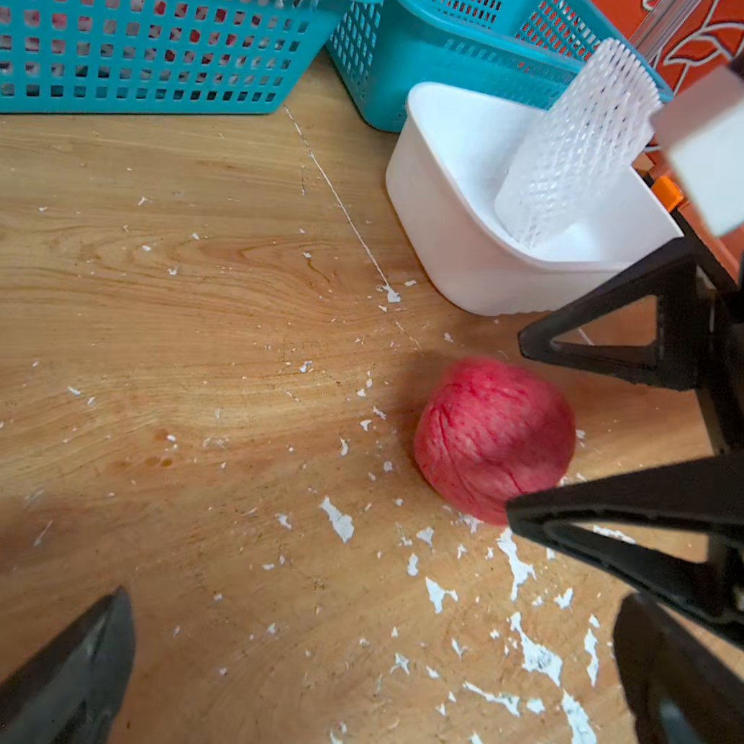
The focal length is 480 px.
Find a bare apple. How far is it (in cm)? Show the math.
Position in the image: (493, 438)
Edge pixels: (455, 509), (532, 374)
Size in pixels = √((532 − 455)² + (509 − 374)²) = 155 px
True size ≈ 7.0 cm
Distance = focal length × true size / size in pixels = 480 × 7.0 / 155 = 21.7 cm
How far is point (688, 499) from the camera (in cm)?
14.1
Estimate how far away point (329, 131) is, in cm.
37.3
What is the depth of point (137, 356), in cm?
21.5
